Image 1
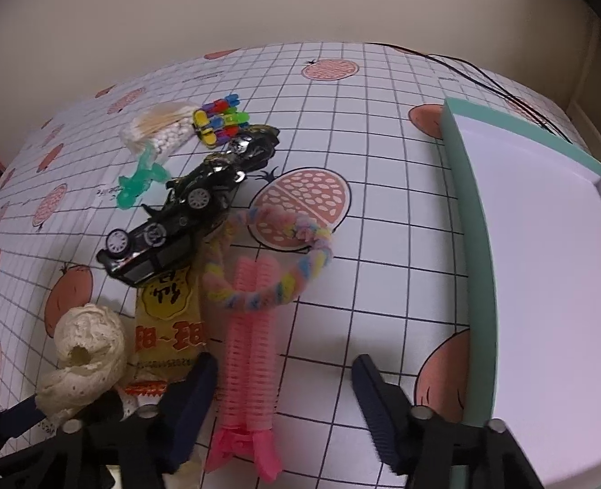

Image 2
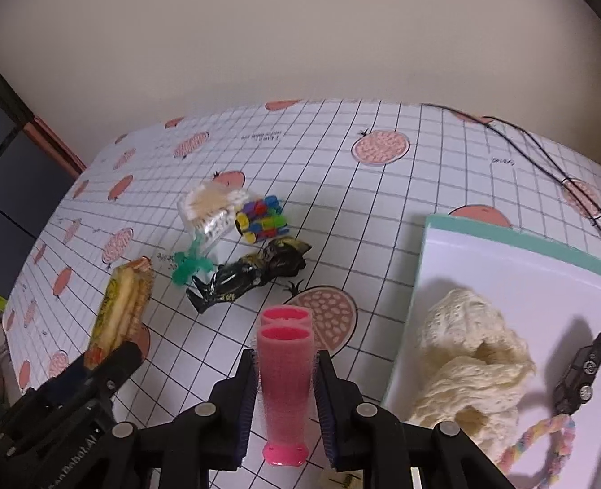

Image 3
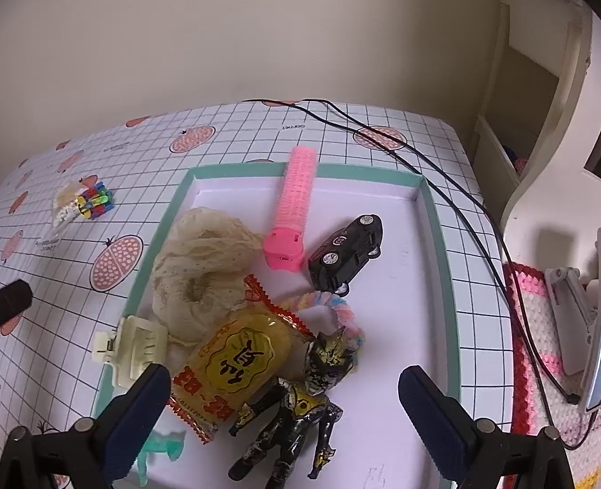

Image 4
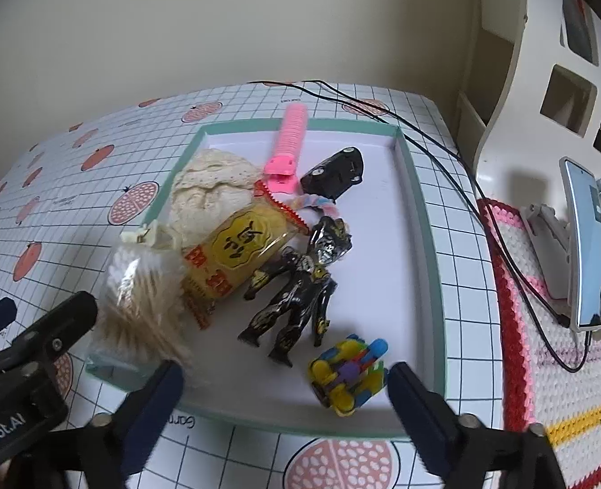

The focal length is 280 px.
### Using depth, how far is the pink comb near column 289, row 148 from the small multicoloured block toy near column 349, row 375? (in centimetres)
Approximately 18.7 cm.

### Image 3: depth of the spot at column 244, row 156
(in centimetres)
Approximately 30.6 cm.

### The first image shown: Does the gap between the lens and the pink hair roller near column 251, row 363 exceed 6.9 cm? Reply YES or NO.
YES.

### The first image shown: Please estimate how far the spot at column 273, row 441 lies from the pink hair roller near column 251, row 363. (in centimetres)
Approximately 4.1 cm.

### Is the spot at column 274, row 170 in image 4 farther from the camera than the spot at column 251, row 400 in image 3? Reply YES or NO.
YES.

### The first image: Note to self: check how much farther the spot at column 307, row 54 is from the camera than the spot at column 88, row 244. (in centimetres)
Approximately 10.4 cm.

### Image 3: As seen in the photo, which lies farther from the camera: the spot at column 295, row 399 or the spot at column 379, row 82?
The spot at column 379, row 82.

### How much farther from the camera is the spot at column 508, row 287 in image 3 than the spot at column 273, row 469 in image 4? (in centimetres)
7.2 cm.

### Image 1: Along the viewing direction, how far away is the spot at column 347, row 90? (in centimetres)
Approximately 22.9 cm.

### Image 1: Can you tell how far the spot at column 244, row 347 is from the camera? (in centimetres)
Approximately 11.4 cm.

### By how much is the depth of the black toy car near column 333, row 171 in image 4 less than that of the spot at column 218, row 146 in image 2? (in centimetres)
16.8 cm.

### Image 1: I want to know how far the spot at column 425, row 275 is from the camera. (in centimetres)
Approximately 13.5 cm.

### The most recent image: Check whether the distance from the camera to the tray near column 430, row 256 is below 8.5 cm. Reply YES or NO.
NO.

